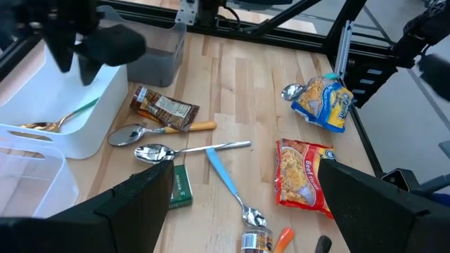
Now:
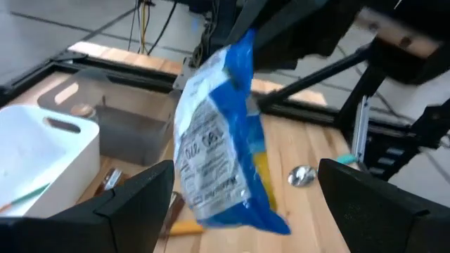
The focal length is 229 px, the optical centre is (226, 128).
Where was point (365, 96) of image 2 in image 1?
[348, 20]
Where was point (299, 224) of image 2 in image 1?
[287, 125]
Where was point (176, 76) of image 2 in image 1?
[176, 11]
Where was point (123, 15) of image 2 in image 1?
out of view
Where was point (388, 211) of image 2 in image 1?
on the gripper
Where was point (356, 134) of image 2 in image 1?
[339, 56]
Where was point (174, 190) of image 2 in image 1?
[189, 103]
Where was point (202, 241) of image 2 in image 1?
[213, 134]
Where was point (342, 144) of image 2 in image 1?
[326, 66]
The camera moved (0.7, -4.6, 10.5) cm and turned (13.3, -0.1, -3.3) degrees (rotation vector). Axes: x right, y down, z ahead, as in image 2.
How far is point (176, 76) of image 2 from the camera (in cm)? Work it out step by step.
Match in image 1: (176, 11)
Lens distortion: small
Without the rotation = (176, 11) rotated by (-13.3, 0.1, 3.3) degrees = (185, 70)
Disparity in x = 185 − 176 = 9 px, too small to triangulate
Depth ≈ 59.7 cm
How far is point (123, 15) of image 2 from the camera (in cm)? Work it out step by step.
Match in image 1: out of view, so can't triangulate
Depth ≈ 346.1 cm
